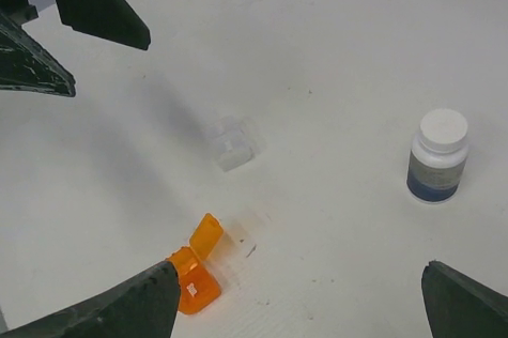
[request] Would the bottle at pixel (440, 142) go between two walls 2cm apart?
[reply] no
